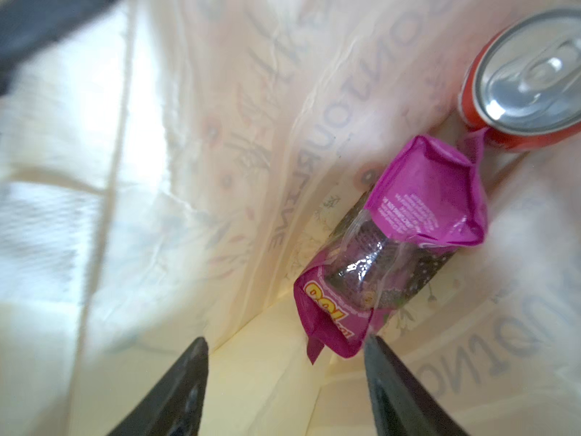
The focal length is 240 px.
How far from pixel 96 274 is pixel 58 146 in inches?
1.71

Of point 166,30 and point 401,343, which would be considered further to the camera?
point 401,343

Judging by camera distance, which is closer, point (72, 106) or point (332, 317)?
point (72, 106)

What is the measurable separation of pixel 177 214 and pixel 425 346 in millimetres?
208

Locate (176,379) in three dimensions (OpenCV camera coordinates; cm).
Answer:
(-3.3, 4.3, 7.0)

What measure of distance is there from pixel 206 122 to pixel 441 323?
0.714 ft

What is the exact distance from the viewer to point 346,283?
0.174 m

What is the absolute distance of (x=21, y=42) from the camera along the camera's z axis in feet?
0.202

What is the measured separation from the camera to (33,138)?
6.9cm

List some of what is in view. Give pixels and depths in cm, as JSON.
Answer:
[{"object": "red soda can", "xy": [544, 75], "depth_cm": 12.2}]

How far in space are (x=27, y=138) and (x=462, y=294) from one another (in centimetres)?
25.9

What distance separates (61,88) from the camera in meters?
0.068

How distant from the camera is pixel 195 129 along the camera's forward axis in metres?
0.094

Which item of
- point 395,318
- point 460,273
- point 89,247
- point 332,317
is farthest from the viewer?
point 395,318

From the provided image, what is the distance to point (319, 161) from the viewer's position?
185 mm

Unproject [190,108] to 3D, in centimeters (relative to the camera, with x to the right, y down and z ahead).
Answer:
(-3.7, -3.8, 9.0)

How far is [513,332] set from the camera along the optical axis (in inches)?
6.23

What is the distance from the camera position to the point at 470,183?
0.136 metres
